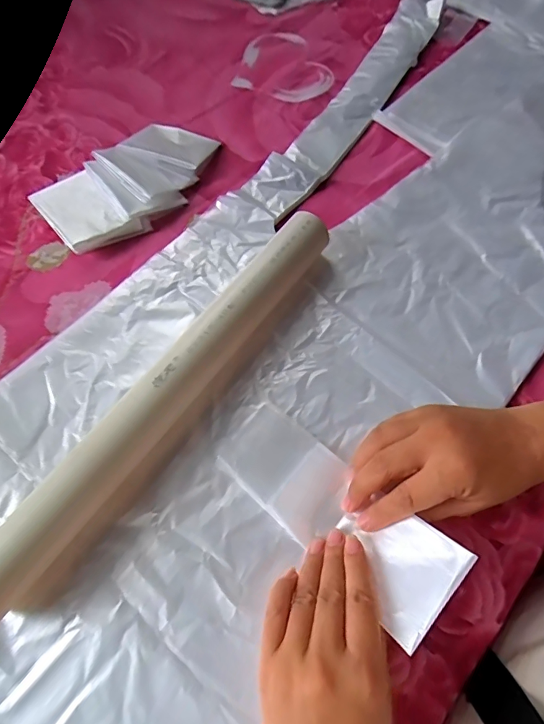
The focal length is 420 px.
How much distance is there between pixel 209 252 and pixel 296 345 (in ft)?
0.396

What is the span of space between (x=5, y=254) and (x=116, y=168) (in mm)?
129

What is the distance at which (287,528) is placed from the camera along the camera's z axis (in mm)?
288

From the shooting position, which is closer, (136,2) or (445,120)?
(445,120)

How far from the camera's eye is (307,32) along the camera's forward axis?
50.6cm

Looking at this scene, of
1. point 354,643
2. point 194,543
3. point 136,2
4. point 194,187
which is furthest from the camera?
point 136,2

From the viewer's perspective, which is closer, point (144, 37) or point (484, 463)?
point (484, 463)

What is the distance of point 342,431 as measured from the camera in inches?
12.55

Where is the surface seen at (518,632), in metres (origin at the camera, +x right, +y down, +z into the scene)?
(0.168, 0.185, 0.289)

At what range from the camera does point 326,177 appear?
0.417m

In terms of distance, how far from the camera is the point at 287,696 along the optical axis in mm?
212

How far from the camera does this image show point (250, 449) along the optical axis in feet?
1.009

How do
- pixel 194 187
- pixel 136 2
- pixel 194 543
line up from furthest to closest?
pixel 136 2
pixel 194 187
pixel 194 543

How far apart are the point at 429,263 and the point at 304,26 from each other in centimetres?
35.8

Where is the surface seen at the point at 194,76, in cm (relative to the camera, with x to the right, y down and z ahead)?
(-8.9, -32.6, 48.4)

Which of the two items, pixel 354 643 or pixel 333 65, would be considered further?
pixel 333 65

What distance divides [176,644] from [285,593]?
0.253 feet

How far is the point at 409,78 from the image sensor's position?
0.478 m

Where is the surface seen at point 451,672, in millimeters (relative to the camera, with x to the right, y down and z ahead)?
(113, 195, 266)

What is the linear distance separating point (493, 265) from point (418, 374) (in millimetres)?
133

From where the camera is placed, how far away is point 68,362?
1.097 ft

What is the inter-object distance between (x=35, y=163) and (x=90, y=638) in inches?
16.95

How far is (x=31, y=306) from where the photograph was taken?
1.196ft
